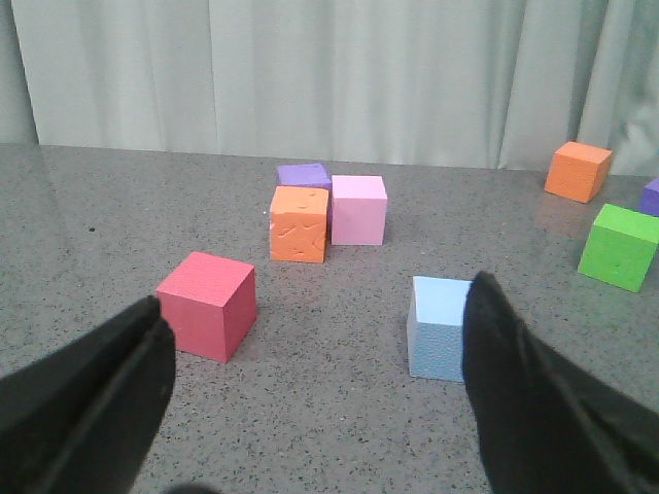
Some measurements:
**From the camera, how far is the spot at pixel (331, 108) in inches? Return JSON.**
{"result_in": 30.1}

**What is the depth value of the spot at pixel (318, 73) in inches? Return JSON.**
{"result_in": 29.2}

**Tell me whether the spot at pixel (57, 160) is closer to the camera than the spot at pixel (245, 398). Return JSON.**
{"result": false}

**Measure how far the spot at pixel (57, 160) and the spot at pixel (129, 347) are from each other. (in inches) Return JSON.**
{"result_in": 31.0}

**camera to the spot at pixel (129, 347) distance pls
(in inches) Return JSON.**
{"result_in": 3.5}

